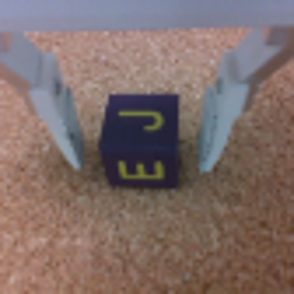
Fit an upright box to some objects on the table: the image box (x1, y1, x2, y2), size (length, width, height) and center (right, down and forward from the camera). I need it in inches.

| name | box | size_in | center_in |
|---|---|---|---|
| purple letter cube | [98, 94, 178, 189] | [1.4, 1.4, 1.4] | [-0.1, -0.1, 7.2] |

